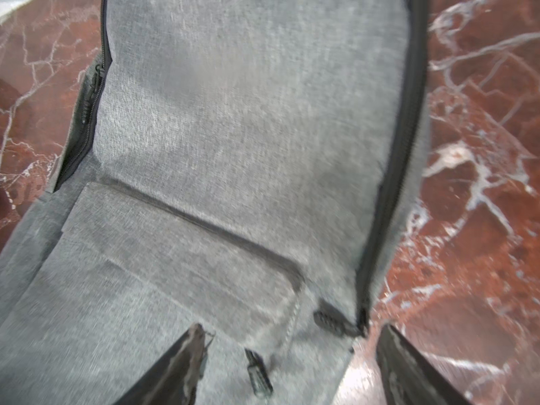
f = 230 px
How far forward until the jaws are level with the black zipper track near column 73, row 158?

143 millimetres

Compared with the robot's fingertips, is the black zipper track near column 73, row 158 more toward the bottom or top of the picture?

Top

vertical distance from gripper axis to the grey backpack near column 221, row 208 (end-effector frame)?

Up by 10 millimetres

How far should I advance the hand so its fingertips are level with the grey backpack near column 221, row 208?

85 millimetres

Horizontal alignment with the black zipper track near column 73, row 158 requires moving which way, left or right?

Left

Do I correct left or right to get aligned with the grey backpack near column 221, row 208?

Left

